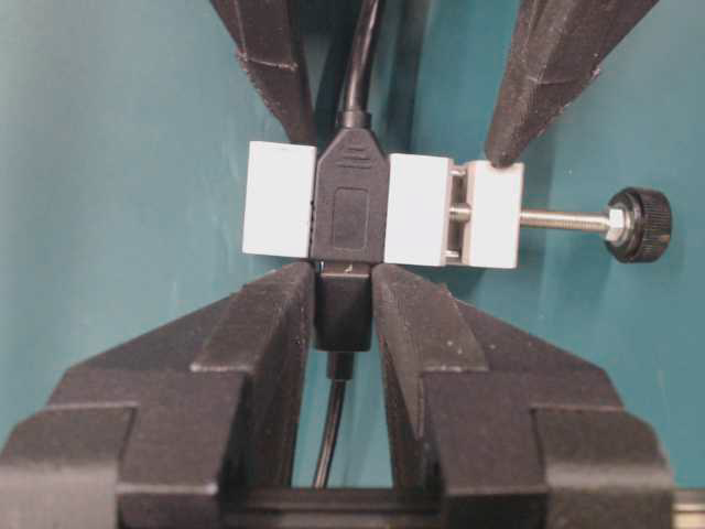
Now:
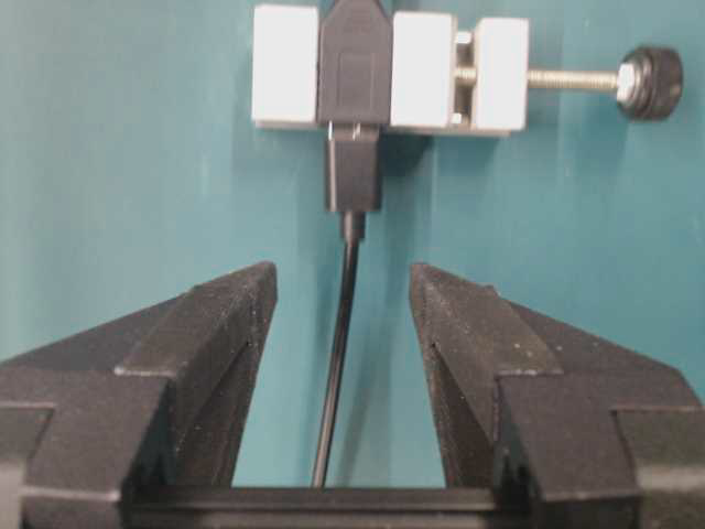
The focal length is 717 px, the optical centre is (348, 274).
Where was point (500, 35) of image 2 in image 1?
[495, 176]
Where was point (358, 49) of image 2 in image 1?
[354, 187]
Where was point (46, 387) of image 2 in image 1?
on the gripper
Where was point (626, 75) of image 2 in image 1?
[616, 217]
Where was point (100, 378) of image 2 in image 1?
on the gripper
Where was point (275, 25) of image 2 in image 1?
[272, 162]
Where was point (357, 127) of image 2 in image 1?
[349, 265]
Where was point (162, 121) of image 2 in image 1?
[146, 239]
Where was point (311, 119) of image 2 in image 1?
[303, 255]
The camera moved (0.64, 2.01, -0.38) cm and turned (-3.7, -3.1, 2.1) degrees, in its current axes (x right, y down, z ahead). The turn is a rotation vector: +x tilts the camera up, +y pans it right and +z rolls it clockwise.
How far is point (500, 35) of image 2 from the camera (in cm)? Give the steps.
In image 1: (495, 176)
Lens distortion: small
Corrected for the turn = (495, 176) rotated by (3.7, 3.1, -2.1) degrees = (533, 121)
Disparity in y = 121 - 35 = 86 px
Pixels from centre = 121 - 274 = -153 px
Depth = (focal length × move down - pixels from centre × move ahead) / disparity = (717 × 2.01 - (-153) × (-0.38)) / 86 = (1441.17 - 58.14) / 86 = 1383.03 / 86 = 16.1 cm
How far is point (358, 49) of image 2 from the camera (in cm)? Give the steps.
In image 1: (354, 187)
Lens distortion: small
Corrected for the turn = (354, 187) rotated by (3.7, 3.1, -2.1) degrees = (389, 138)
Disparity in y = 138 - 49 = 89 px
Pixels from centre = 138 - 274 = -136 px
Depth = (focal length × move down - pixels from centre × move ahead) / disparity = (717 × 2.01 - (-136) × (-0.38)) / 89 = (1441.17 - 51.68) / 89 = 1389.49 / 89 = 15.6 cm
